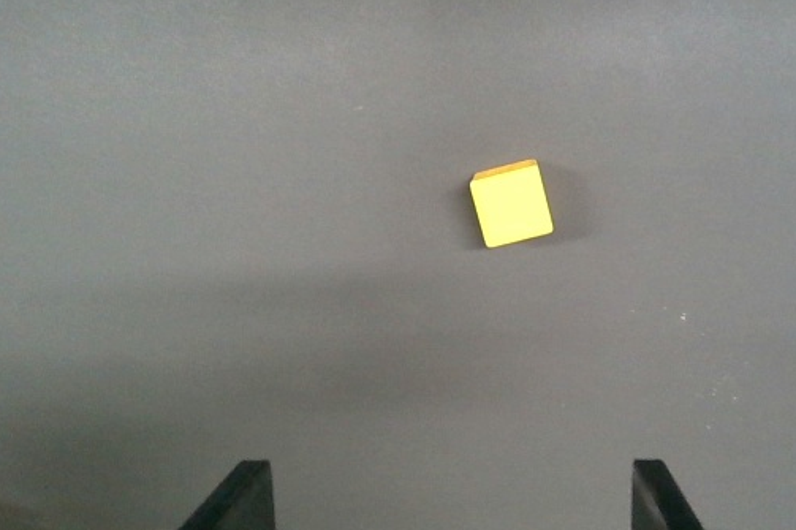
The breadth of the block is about 4.9 cm.
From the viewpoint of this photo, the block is 43.3 cm away.
